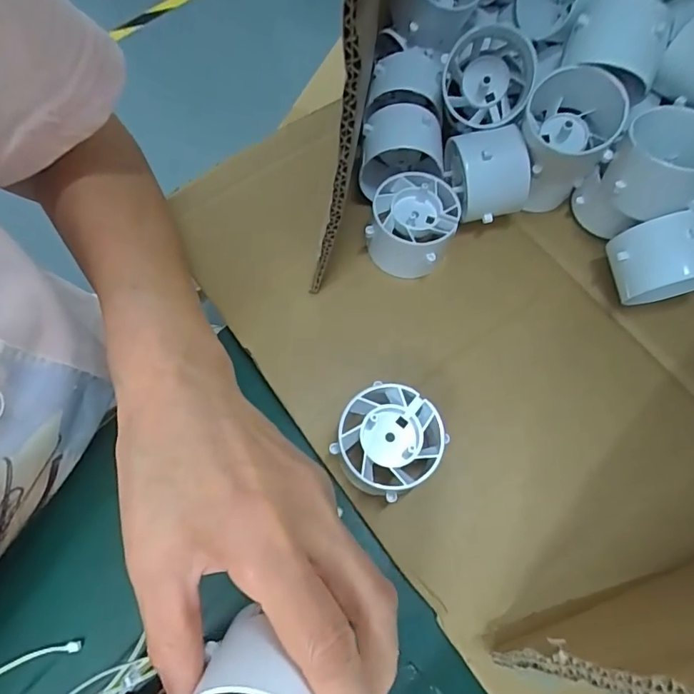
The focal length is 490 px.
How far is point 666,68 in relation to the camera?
268 mm

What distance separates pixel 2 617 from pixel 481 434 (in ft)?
0.830

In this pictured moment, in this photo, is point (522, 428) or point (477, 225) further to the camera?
point (477, 225)

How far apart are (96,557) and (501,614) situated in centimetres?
20.0

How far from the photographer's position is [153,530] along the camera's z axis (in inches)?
6.28

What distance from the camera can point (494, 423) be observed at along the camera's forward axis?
267 mm

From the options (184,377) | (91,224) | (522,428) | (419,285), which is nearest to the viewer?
(184,377)

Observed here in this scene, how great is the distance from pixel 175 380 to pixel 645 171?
0.239m

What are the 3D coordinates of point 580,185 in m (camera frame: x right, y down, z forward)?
(0.142, -0.098, 0.298)

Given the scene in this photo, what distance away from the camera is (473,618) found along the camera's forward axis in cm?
23.1

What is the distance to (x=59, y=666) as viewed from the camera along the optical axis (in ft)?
0.753

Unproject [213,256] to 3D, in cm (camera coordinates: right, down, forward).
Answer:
(-9.3, -6.3, 34.2)

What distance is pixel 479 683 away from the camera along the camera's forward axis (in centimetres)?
22.6

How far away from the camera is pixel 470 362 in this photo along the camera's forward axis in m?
0.278

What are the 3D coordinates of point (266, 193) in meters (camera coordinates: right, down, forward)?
(-0.054, -0.103, 0.331)

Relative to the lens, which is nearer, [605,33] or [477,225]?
[605,33]

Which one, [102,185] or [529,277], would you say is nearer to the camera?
[102,185]

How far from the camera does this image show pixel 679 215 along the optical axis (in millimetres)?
247

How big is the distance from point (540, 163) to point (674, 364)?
136 mm

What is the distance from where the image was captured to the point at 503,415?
0.267m

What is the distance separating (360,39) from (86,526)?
251 mm

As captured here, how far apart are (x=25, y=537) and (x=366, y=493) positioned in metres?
0.173

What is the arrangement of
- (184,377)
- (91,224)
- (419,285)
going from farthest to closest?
(419,285) > (91,224) > (184,377)
